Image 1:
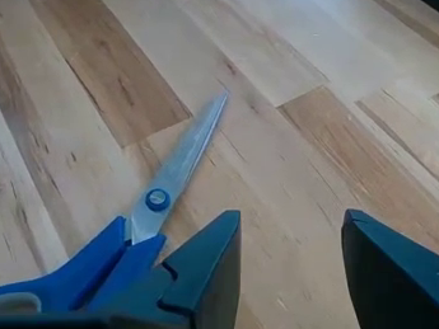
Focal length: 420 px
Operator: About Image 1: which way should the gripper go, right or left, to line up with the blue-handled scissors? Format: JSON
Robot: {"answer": "left"}
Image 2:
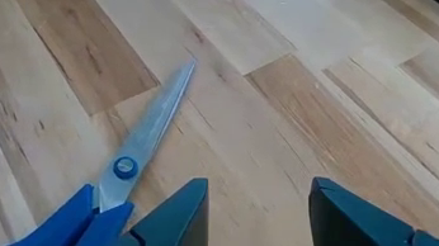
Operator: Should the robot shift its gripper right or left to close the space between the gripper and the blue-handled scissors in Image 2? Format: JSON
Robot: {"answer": "left"}
